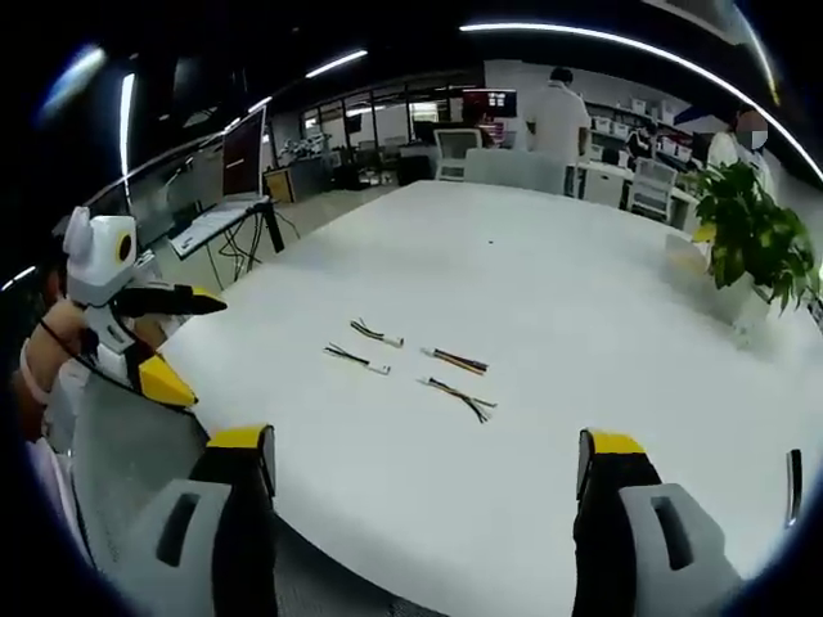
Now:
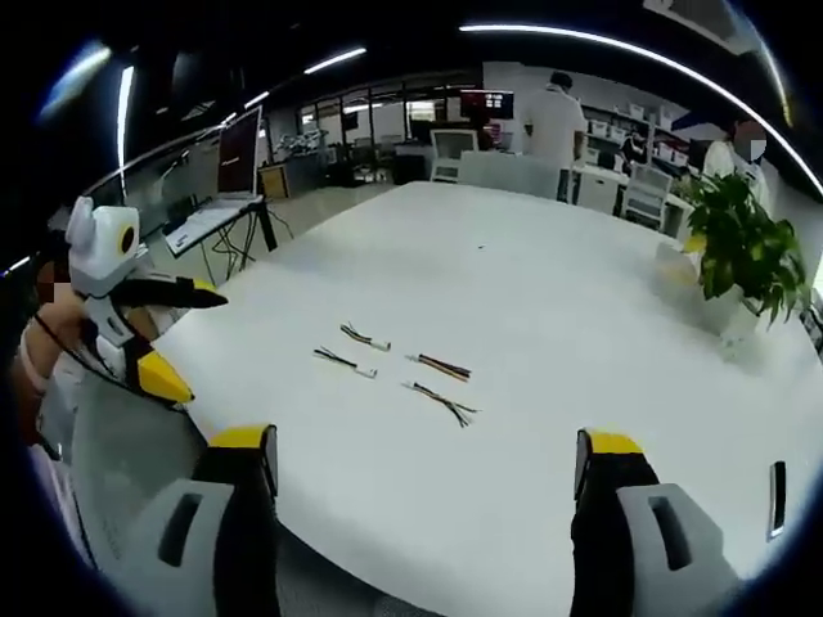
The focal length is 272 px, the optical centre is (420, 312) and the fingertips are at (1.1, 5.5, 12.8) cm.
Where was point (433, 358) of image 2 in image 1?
[448, 353]
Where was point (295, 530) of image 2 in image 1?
[299, 529]
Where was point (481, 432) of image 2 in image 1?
[497, 427]
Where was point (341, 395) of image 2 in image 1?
[352, 392]
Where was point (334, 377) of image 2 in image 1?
[346, 374]
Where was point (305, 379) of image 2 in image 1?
[315, 377]
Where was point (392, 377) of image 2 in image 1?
[407, 373]
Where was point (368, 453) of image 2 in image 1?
[380, 450]
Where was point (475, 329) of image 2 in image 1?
[488, 323]
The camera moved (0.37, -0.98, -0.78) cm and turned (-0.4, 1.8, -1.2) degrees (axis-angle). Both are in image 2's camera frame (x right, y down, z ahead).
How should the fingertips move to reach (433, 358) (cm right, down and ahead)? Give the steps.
Same point in image 1: (448, 353)
Lens distortion: small
With the camera's turn undone = (448, 353) rotated by (0.4, -1.8, 1.2) degrees = (439, 351)
Shift in y = 351 - 358 = -7 px, too small to triangulate
Depth by eye ~ 34.3 cm
Right of the camera = (x - centre x) * depth / focal length = (433 - 420) * 34.3 / 272 = 1.6 cm
Down from the camera = (y - centre y) * depth / focal length = (358 - 312) * 34.3 / 272 = 5.8 cm
From the fingertips = (right, down, depth) - fingertips = (1.6, 5.8, 34.3) - (1.1, 5.5, 12.8) = (0.5, 0.3, 21.5) cm
If I closed now, would that point be between the fingertips? no
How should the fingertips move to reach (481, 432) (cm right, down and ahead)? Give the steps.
Same point in image 1: (497, 427)
Lens distortion: small
With the camera's turn undone = (497, 427) rotated by (0.4, -1.8, 1.2) degrees = (485, 425)
Shift in y = 425 - 432 = -7 px, too small to triangulate
Depth by eye ~ 25.9 cm
Right of the camera ~ 6.3 cm
Down from the camera ~ 12.5 cm
From the fingertips = (right, down, depth) - fingertips = (6.3, 12.5, 25.9) - (1.1, 5.5, 12.8) = (5.2, 7.0, 13.1) cm
If I closed now, would that point be between the fingertips? no
